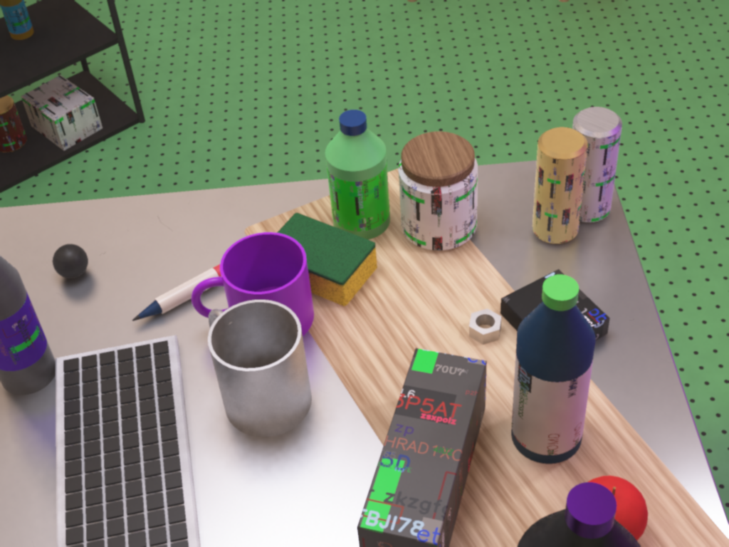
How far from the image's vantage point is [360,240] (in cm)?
122.2

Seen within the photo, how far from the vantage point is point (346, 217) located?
1.258 m

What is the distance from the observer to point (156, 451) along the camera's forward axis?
1.068 meters

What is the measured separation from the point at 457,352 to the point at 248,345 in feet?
0.720

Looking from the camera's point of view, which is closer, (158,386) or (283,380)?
(283,380)

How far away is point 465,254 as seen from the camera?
1.253 meters

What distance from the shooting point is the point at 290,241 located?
3.828 ft

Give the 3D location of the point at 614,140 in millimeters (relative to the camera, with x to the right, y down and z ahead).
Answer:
(272, -145, 1190)

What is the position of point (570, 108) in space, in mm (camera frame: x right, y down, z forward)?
(458, -366, 2428)

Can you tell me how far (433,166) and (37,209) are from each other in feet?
1.671

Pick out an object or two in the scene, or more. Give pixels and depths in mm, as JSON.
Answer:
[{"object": "bottle", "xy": [552, 375], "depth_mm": 953}, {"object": "marker", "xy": [176, 295], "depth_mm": 1213}]

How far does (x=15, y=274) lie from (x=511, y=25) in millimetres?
1848

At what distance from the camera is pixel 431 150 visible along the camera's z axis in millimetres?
1209

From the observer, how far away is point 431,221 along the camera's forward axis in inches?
48.07

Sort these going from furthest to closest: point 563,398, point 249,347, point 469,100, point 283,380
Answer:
point 469,100
point 249,347
point 283,380
point 563,398

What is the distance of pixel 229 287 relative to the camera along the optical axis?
112.4cm

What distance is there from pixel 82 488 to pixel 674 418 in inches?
22.84
